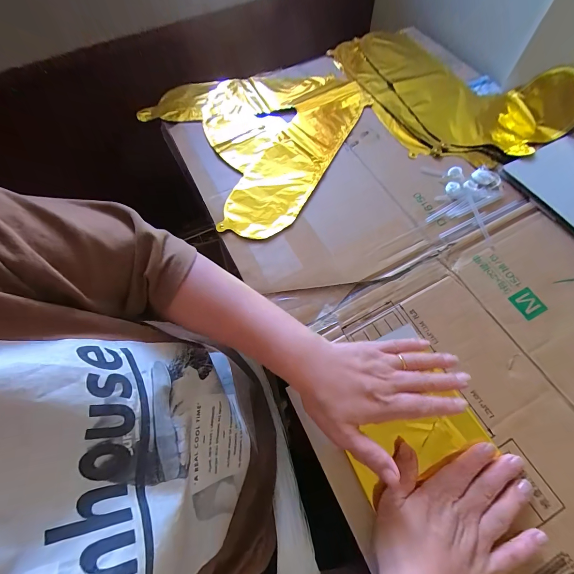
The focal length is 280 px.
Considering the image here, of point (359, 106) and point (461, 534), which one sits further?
point (359, 106)

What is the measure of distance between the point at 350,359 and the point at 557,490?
23.8cm

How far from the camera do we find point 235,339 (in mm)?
277

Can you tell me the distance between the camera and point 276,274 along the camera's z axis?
37.2 centimetres

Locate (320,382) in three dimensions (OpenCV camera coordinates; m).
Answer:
(0.029, 0.083, 0.244)

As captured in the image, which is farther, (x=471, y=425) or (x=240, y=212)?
(x=240, y=212)

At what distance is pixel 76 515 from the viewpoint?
0.166 m

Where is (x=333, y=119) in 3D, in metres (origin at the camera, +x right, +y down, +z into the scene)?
(0.082, -0.295, 0.495)

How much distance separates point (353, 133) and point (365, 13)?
0.663 meters

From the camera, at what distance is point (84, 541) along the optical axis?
16.2cm

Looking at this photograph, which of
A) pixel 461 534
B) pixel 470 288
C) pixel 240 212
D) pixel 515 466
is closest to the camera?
pixel 461 534

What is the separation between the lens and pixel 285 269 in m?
0.373

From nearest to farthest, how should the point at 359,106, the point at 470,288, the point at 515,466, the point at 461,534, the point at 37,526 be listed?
the point at 37,526
the point at 461,534
the point at 515,466
the point at 470,288
the point at 359,106

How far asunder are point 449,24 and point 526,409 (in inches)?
41.97

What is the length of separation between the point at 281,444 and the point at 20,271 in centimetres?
43.3

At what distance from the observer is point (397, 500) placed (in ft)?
0.816

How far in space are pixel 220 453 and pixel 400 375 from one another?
20.9 centimetres

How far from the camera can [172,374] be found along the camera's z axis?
0.809ft

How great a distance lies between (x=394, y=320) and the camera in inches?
13.63

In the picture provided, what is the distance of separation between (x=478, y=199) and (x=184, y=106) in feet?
1.811

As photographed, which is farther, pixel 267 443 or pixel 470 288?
pixel 267 443

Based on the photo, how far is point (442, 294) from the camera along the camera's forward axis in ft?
1.156

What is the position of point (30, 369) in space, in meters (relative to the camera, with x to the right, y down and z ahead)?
(-0.143, 0.046, 0.157)
